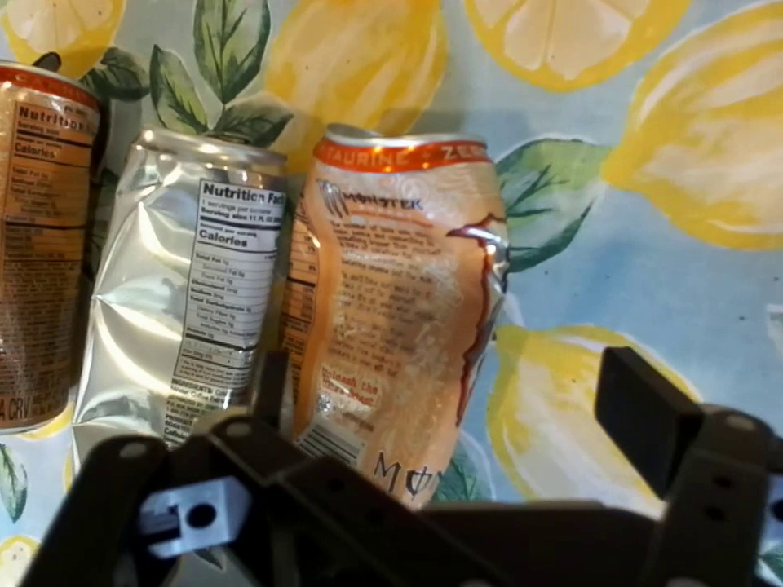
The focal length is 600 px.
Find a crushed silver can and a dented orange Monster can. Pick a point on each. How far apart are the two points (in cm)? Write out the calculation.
Crushed silver can: pixel (177, 277), depth ≈ 21.3 cm
Dented orange Monster can: pixel (398, 268), depth ≈ 19.8 cm
Gap across the image ≈ 7.7 cm
Depth gap = 21.3 − 19.8 = 1.5 cm
Distance = √(gap across the image² + depth gap²) = √(7.7² + 1.5²) = 7.8 cm
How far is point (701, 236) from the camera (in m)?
0.189
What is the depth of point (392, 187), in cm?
17.6
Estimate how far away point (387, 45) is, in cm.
22.3
